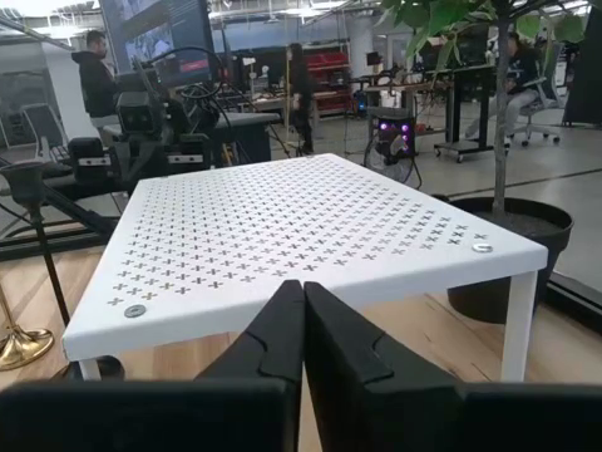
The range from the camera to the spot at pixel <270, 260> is 8.5 inches.
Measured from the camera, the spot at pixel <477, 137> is 203.0 inches away.
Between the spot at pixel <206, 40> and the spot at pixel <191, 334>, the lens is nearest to the spot at pixel <191, 334>.
